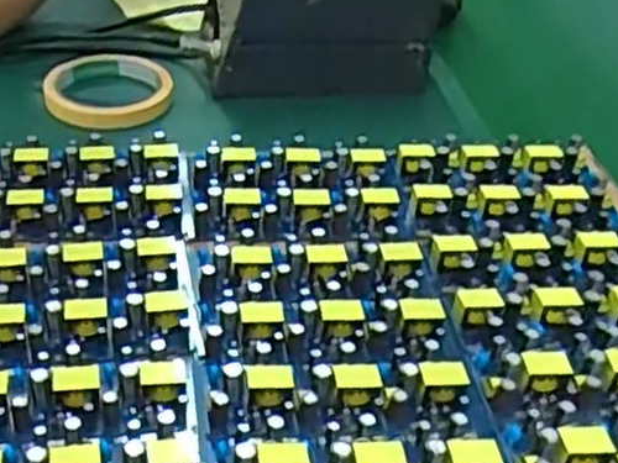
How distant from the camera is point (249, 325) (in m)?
0.445

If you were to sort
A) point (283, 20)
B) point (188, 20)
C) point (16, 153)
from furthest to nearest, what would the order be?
point (188, 20) → point (283, 20) → point (16, 153)

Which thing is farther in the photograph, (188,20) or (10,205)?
(188,20)

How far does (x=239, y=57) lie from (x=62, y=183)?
0.570 ft

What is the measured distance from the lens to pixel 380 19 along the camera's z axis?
65.3cm

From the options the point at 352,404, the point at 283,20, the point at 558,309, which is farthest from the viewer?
the point at 283,20

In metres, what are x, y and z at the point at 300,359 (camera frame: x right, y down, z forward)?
(-0.004, 0.064, 0.439)

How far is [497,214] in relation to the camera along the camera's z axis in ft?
1.800

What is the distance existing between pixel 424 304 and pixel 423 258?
45 millimetres

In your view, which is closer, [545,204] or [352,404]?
[352,404]

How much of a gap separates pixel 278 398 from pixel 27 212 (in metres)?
0.204

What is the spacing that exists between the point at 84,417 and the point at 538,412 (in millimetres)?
211

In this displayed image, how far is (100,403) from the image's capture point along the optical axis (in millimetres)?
396

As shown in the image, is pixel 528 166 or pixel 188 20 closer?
pixel 528 166

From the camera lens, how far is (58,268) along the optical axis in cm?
47.5

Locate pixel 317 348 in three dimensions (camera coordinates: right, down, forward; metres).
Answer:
(0.003, 0.059, 0.444)

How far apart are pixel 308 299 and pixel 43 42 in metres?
0.356

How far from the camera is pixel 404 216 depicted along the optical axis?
0.543m

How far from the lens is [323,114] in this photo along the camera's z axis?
2.284 ft

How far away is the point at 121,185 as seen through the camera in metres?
0.535

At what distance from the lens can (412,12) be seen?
2.153 ft

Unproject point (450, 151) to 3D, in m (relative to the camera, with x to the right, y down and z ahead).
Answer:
(0.089, -0.050, 0.590)

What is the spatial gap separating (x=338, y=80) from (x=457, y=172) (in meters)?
0.145
